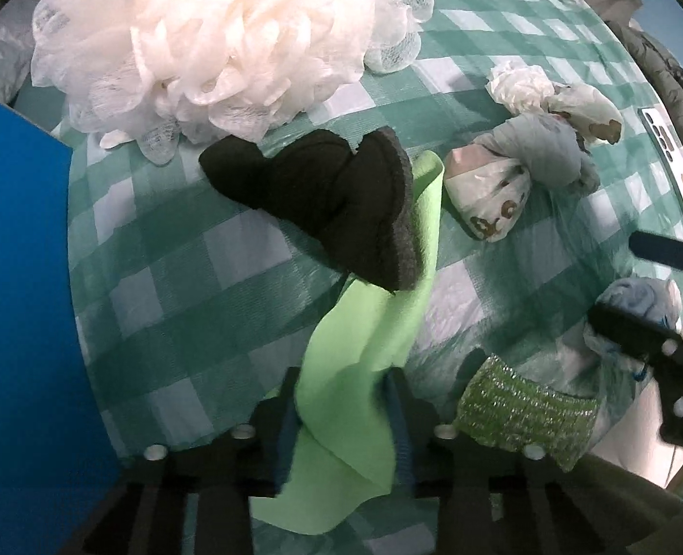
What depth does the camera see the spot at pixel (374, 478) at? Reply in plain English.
Looking through the camera, the spot at pixel (374, 478) is about 99 mm away.
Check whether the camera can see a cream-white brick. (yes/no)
No.
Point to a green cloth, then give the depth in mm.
(368, 359), 101 mm
